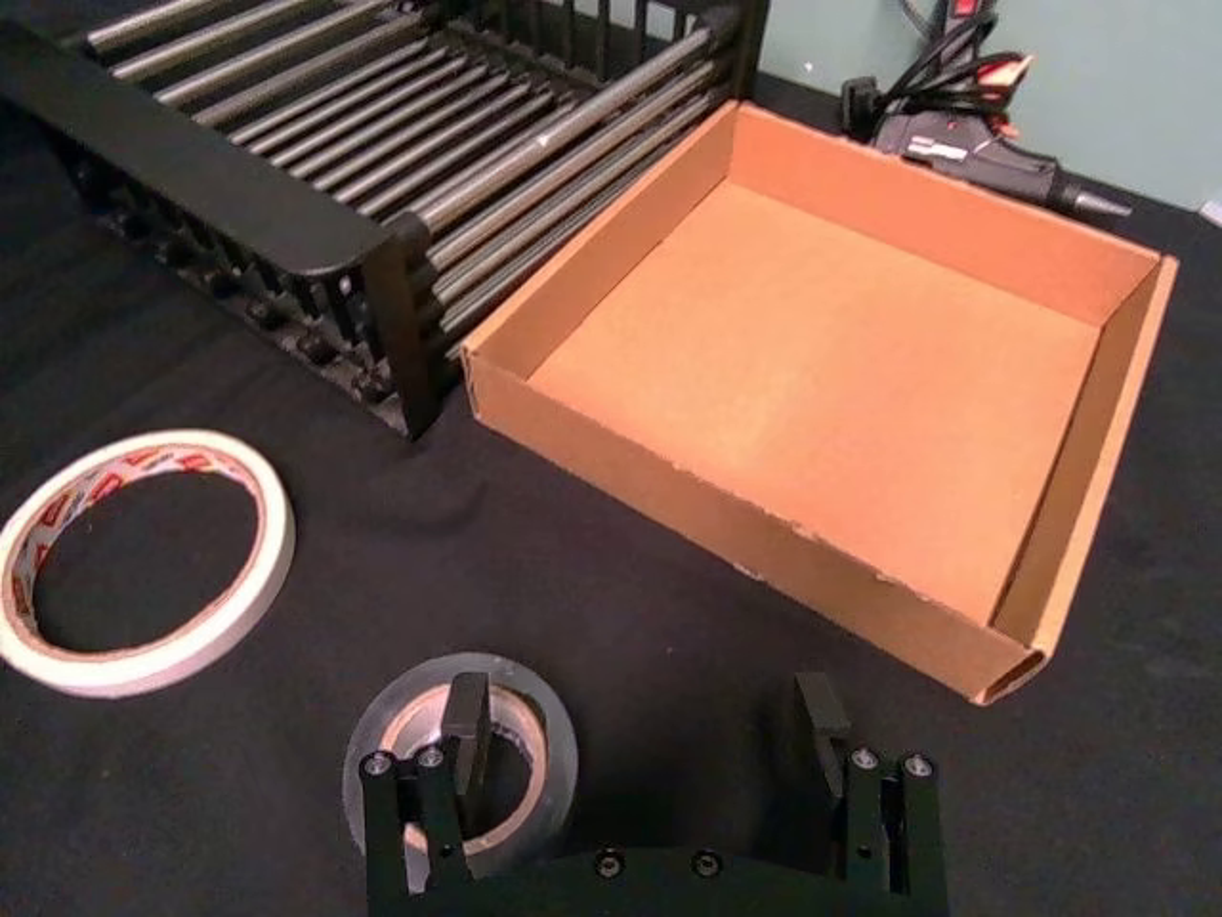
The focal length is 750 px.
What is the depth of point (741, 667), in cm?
23.1
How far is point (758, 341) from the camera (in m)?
0.314
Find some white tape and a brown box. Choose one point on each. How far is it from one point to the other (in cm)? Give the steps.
White tape: at (138, 669), depth ≈ 21.6 cm
Brown box: at (854, 367), depth ≈ 30.7 cm
Difference across the image ≈ 25.6 cm
Depth difference = 30.7 − 21.6 = 9.1 cm
Total distance = √(difference across the image² + depth difference²) = √(25.6² + 9.1²) = 27.2 cm
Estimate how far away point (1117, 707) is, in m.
0.226
